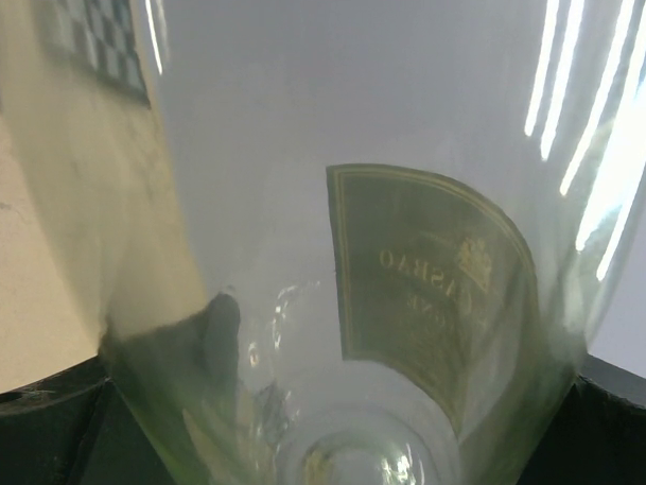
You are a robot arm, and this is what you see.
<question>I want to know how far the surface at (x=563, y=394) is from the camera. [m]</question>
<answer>0.08 meters</answer>
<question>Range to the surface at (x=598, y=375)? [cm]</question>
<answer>8 centimeters</answer>
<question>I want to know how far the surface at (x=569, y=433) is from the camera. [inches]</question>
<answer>3 inches</answer>
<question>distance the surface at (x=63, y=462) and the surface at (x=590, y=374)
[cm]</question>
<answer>9 centimeters</answer>
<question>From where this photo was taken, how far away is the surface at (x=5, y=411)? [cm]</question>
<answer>6 centimeters</answer>
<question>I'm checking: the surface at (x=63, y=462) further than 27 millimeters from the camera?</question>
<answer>Yes</answer>
